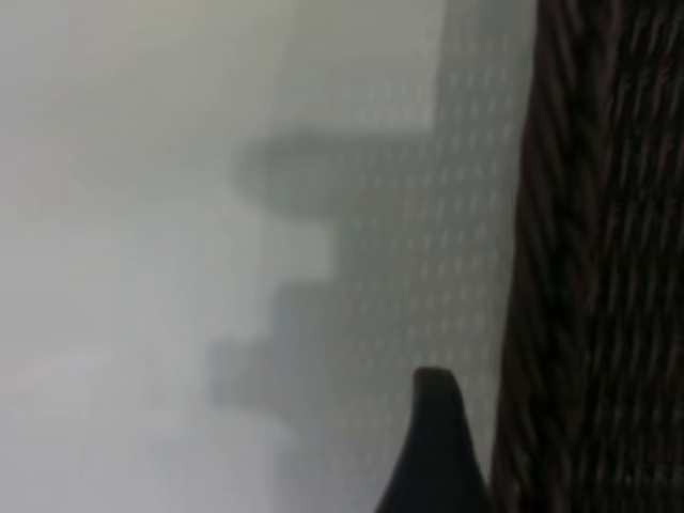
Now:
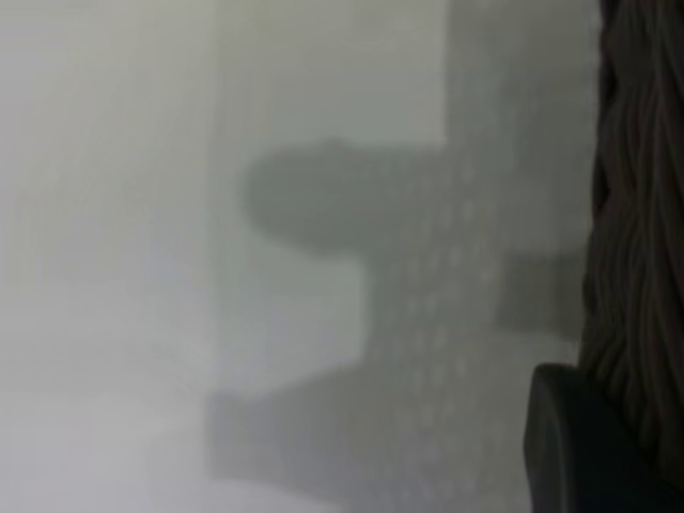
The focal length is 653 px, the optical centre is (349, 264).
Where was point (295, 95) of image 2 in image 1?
out of view
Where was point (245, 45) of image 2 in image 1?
out of view
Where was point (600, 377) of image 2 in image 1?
on the gripper
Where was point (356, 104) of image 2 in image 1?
out of view
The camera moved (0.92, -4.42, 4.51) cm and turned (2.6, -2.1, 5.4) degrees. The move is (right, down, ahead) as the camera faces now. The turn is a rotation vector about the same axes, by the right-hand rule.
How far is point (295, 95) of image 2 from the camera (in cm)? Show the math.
Same point in image 1: out of view, so can't triangulate
Depth ≈ 20.2 cm
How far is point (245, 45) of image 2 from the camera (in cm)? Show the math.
Same point in image 1: out of view, so can't triangulate
Depth ≈ 20.4 cm
